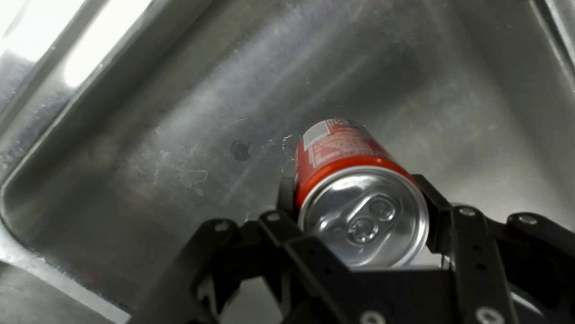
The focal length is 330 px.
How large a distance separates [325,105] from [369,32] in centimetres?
7.1

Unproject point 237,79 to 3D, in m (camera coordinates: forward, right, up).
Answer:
(0.288, -0.045, 0.073)

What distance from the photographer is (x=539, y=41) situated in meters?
0.168

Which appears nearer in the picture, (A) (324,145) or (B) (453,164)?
(A) (324,145)

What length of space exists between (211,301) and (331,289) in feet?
0.126

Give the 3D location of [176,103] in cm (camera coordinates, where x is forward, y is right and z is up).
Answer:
(29.9, -10.3, 5.4)

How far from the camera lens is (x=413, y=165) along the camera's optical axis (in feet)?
1.056

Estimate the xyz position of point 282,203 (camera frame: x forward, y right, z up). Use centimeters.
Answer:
(13.7, -0.3, -1.7)

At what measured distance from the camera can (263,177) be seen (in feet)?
1.107

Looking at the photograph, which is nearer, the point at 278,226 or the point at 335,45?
the point at 278,226

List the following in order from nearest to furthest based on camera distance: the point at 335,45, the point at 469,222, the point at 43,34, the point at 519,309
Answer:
the point at 519,309 < the point at 469,222 < the point at 43,34 < the point at 335,45

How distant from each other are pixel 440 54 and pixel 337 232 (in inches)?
7.75

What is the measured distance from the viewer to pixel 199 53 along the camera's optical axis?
0.896 ft

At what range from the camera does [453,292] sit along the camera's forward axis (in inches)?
3.40

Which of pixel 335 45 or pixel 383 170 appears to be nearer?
pixel 383 170

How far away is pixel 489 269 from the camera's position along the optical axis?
8.8 centimetres

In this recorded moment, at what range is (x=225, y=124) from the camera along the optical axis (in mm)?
310

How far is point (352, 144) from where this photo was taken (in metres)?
0.166

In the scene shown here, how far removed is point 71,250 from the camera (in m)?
0.271

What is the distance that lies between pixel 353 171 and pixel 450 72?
7.30 inches

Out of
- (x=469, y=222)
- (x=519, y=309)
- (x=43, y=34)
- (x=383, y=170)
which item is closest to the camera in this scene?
(x=519, y=309)

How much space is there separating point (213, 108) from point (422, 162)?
206 millimetres

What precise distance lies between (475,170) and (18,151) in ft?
1.174
